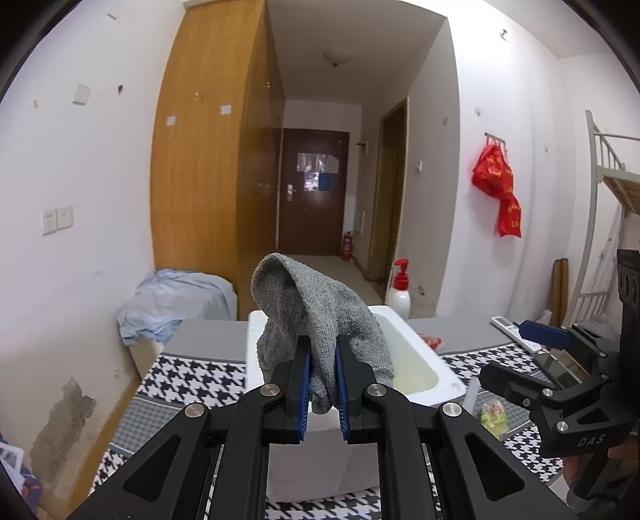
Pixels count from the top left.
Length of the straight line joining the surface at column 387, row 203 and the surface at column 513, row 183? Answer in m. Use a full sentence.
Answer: The surface at column 387, row 203 and the surface at column 513, row 183 are 1.61 meters apart.
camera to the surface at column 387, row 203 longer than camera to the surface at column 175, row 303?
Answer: Yes
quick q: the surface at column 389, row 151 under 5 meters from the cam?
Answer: Yes
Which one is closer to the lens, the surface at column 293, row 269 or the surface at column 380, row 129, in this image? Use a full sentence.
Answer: The nearer to the camera, of the surface at column 293, row 269 and the surface at column 380, row 129, is the surface at column 293, row 269.
